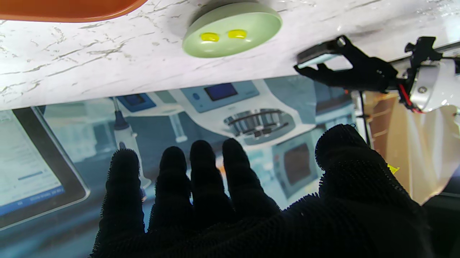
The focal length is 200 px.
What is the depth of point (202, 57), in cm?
23.0
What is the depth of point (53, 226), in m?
0.472
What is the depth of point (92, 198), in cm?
51.5
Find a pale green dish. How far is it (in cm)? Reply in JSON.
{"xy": [208, 39], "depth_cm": 21.3}
